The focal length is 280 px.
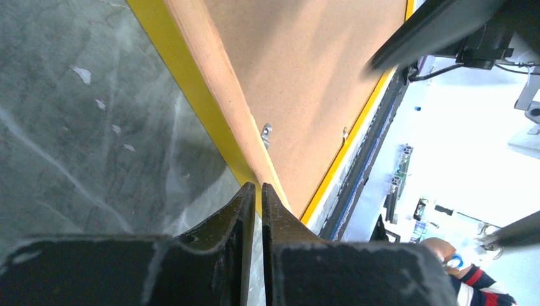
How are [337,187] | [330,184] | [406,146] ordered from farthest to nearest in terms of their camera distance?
[406,146] → [337,187] → [330,184]

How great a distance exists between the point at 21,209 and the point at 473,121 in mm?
1570

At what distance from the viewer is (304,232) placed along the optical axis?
0.082m

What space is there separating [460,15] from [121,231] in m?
0.170

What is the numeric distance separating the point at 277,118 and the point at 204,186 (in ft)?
0.210

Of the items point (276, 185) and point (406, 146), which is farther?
point (406, 146)

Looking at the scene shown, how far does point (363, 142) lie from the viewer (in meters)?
0.413

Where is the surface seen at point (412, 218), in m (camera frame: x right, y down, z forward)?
(0.574, 0.257, 1.095)

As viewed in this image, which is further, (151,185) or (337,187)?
(337,187)

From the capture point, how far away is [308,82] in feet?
0.648

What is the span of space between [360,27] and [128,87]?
0.724 feet

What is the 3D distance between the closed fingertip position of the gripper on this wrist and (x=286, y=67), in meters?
0.075

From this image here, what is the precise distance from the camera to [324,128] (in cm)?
24.6

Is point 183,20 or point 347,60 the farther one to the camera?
point 347,60

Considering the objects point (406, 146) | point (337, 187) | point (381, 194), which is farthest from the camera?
point (406, 146)

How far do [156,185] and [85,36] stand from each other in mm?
63

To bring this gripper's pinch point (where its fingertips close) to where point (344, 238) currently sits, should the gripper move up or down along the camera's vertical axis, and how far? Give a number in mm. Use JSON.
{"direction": "down", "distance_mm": 132}

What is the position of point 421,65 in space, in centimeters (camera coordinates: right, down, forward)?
(30.9, -18.0, 55.2)

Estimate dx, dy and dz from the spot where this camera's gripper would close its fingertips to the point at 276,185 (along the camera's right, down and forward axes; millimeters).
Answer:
(10, 1, 16)

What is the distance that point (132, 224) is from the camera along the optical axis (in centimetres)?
11.7

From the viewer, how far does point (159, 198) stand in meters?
0.125

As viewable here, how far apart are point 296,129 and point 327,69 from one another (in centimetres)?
5.7

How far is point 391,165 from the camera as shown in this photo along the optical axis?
2.533ft

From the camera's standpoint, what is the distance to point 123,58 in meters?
0.094

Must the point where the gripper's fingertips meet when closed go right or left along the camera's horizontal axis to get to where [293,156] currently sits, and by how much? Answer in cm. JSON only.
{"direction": "right", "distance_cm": 2.4}

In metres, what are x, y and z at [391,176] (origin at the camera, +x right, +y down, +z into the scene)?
(0.372, 0.067, 0.834)

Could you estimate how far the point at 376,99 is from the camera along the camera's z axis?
0.331 meters
